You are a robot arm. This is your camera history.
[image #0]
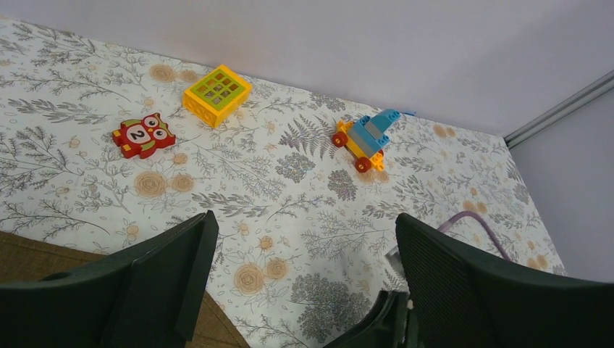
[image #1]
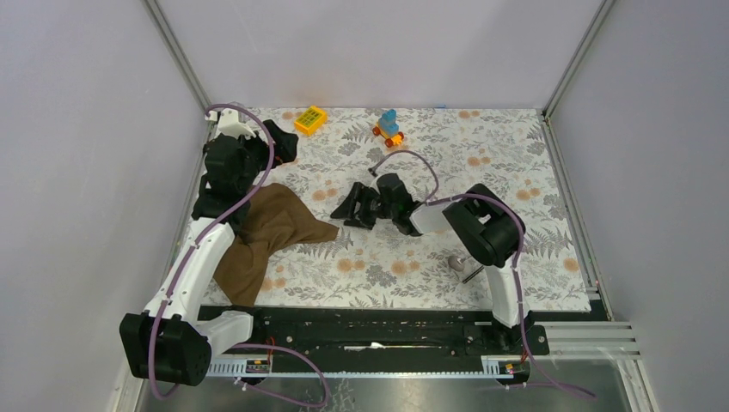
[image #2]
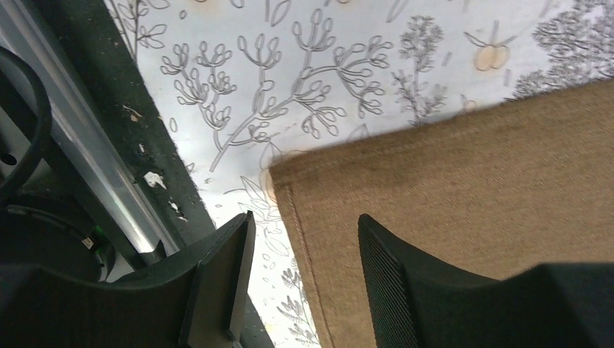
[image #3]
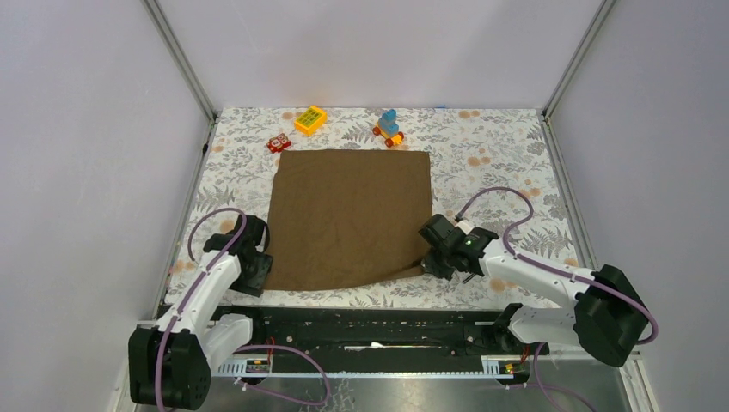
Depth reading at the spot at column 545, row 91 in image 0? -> 72.4 centimetres
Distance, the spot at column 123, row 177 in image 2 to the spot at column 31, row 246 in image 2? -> 4.9 centimetres
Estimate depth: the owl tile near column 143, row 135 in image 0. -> 42.2 centimetres
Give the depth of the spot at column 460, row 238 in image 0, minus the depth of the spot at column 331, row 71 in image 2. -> 47.0 centimetres
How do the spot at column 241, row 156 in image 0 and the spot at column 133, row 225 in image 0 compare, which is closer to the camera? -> the spot at column 133, row 225 in image 0
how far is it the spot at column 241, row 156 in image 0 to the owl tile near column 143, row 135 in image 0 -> 14.0 centimetres
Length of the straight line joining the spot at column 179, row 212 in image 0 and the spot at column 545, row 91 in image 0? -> 83.1 centimetres
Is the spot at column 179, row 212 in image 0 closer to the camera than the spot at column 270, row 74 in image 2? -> no
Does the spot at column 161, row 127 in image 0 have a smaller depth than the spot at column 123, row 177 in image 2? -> no
